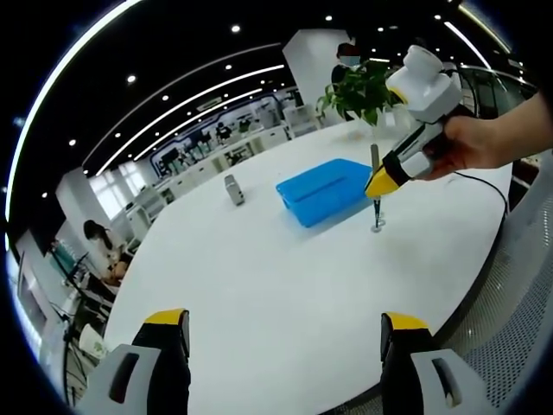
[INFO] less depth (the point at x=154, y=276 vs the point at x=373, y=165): The point at x=373, y=165
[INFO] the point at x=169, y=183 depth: 90.1 inches
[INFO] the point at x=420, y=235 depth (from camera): 8.3 inches
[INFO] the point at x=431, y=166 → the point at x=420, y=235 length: 4.2 inches
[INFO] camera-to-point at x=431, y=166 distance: 5.7 inches
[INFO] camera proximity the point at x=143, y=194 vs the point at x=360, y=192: The point at x=360, y=192
